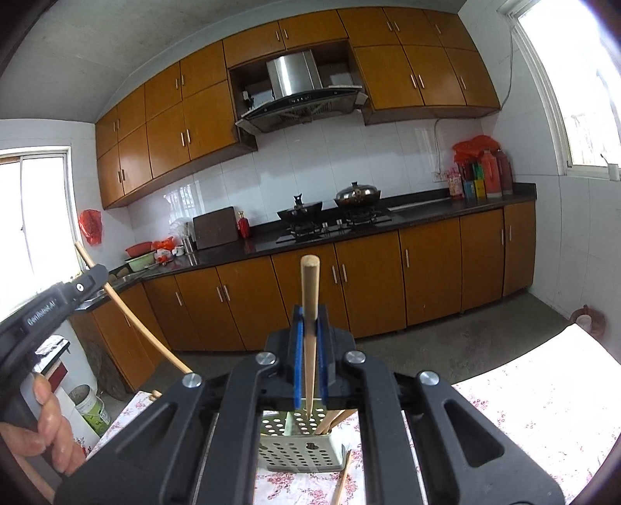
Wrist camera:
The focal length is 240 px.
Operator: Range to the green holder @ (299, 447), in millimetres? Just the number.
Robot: 228
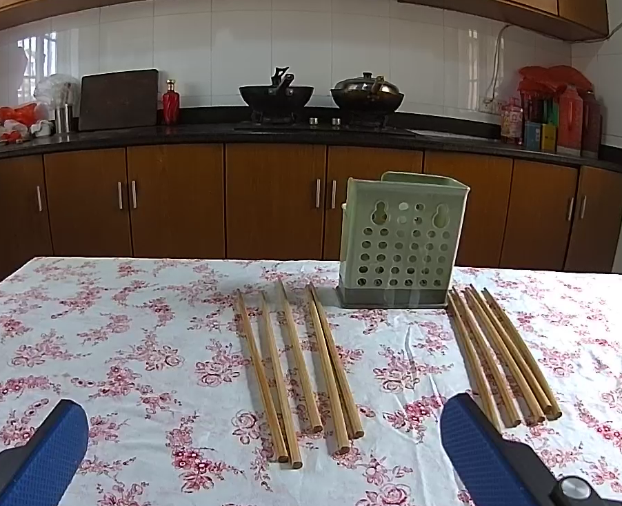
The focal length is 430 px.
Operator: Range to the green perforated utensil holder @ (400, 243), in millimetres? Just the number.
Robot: 445
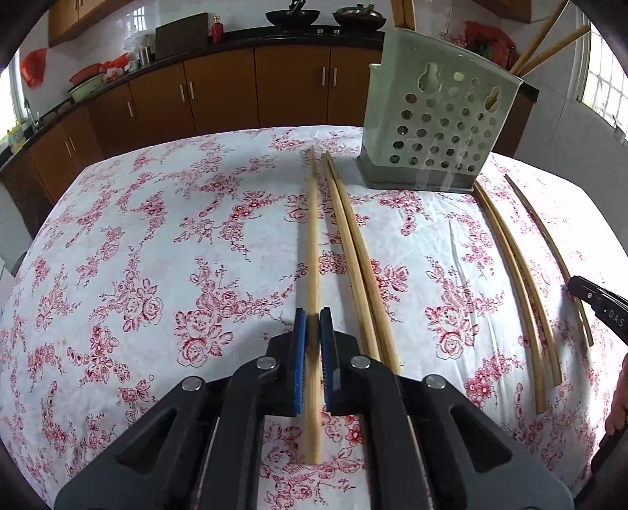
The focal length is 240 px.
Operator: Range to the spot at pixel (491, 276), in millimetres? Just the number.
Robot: 149
